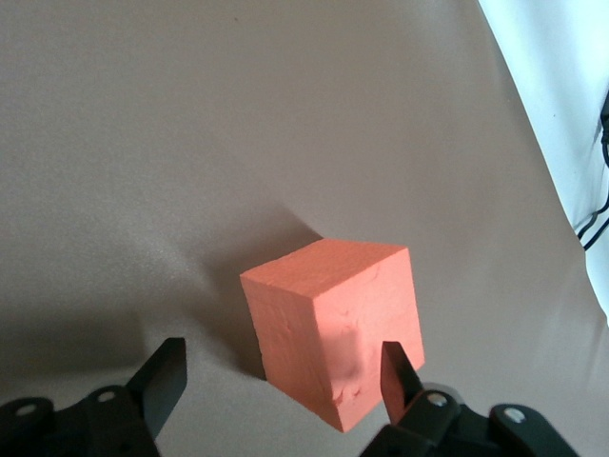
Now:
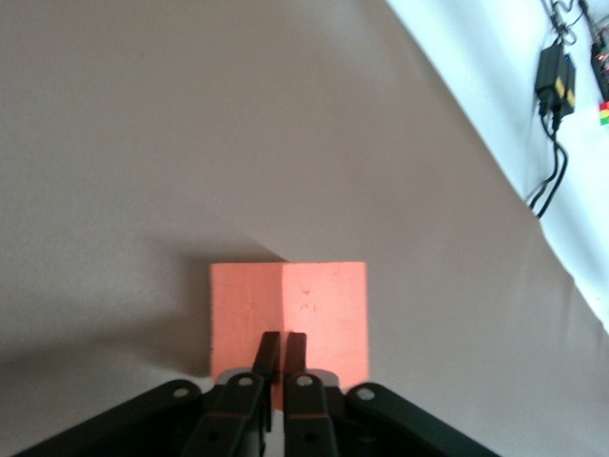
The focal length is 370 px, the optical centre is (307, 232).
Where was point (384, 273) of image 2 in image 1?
[432, 283]
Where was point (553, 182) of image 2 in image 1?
[604, 215]
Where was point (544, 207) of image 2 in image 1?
[593, 239]
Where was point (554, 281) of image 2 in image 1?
[587, 317]
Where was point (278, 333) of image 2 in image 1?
moved
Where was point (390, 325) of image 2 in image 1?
[429, 337]
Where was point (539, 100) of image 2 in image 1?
[602, 127]
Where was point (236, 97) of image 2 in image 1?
[320, 77]
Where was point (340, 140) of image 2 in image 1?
[411, 138]
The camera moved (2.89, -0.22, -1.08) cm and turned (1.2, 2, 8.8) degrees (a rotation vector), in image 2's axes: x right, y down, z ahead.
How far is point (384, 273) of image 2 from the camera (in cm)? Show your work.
In image 1: (432, 283)
Lens distortion: small
With the camera's turn undone = (432, 283) rotated by (-1.2, -2, -8.8) degrees = (425, 272)
Disparity in x = 425 - 384 = 41 px
Pixels from centre = 425 - 307 = 118 px
Depth = (focal length * move right - pixels from centre * move ahead) / disparity = (370 * 2.89 - 118 * (-1.08)) / 41 = (1069.3 - (-127.44)) / 41 = 1196.74 / 41 = 29.2 cm
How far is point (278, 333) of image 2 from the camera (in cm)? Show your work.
In image 1: it moved, so can't triangulate
Estimated depth ~ 16.1 cm
